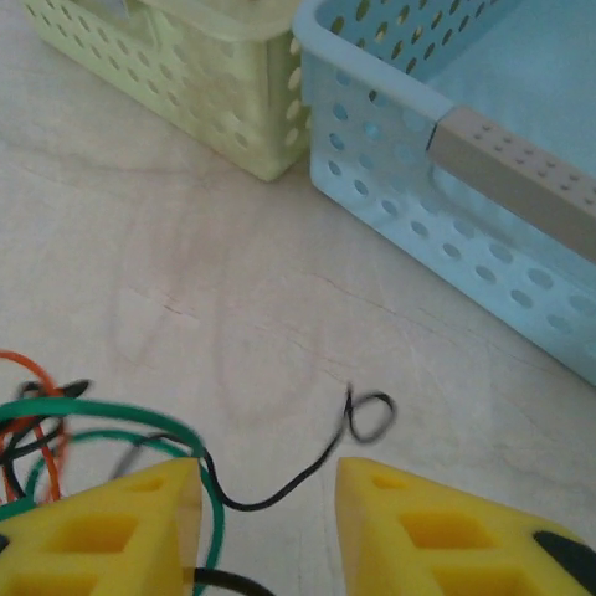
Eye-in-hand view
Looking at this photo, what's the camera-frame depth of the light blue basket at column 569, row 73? About 25.5 centimetres.
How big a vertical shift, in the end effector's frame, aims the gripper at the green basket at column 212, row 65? Jog 7.1 centimetres up.
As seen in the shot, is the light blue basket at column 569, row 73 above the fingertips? Yes.
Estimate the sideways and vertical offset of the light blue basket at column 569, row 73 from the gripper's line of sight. Go 16.0 centimetres to the right and 6.7 centimetres up.
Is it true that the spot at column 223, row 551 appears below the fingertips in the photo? Yes.
